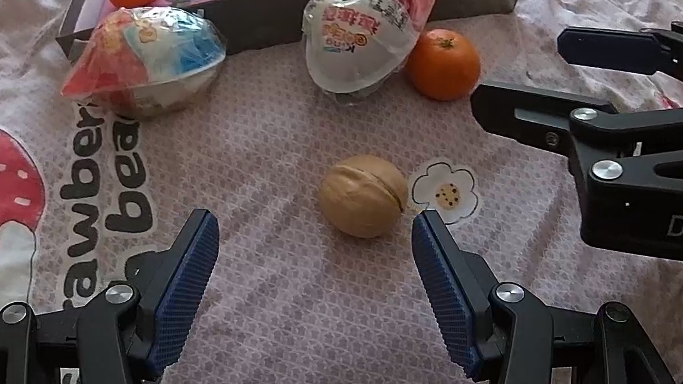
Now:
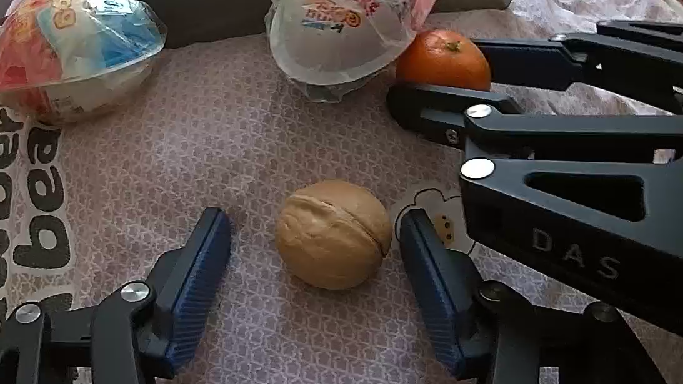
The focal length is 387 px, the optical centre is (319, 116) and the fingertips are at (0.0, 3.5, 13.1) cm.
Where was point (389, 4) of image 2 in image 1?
[388, 20]
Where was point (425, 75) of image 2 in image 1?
[428, 71]
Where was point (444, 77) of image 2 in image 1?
[444, 71]
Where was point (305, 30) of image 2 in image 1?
[327, 54]
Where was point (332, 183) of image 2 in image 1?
[362, 157]
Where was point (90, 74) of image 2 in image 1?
[171, 78]
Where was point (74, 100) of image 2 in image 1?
[155, 99]
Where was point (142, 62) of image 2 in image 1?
[211, 68]
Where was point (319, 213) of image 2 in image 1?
[353, 177]
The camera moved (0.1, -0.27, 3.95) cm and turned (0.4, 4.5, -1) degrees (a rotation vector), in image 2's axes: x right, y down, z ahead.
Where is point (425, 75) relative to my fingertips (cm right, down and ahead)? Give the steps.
Same point in image 1: (428, 71)
Lens distortion: too large to triangulate
Depth by eye ≈ 13.7 cm
Right of the camera ≈ 3.9 cm
Down from the camera ≈ -1.5 cm
Offset = (right, down, depth) − fingertips = (3.9, -1.5, 13.7) − (0.0, 3.5, 13.1) = (3.9, -5.0, 0.6) cm
Between the fingers? no
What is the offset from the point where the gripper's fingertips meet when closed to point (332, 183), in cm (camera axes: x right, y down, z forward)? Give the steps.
Same point in image 1: (362, 157)
Lens distortion: small
With the camera's turn undone = (362, 157) rotated by (-0.4, -4.5, 1) degrees = (331, 160)
Parallax in y = 160 − 183 = -23 px
Pixels from centre = 160 − 116 = 44 px
Depth = (focal length × move down − pixels from centre × move ahead) ÷ parallax = (387 × (-0.27) − 44 × 3.95) ÷ (-23) = (-104.49 − 173.8) ÷ (-23) = -278.29 ÷ (-23) = 12.1 cm
Right of the camera = (x − centre x) × depth ÷ focal length = (332 − 319) × 12.1 ÷ 387 = 0.4 cm
Down from the camera = (y − centre y) × depth ÷ focal length = (183 − 116) × 12.1 ÷ 387 = 2.1 cm
Offset = (right, down, depth) − fingertips = (0.4, 2.1, 12.1) − (0.0, 3.5, 13.1) = (0.4, -1.4, -1.0) cm
Between the fingers? maybe
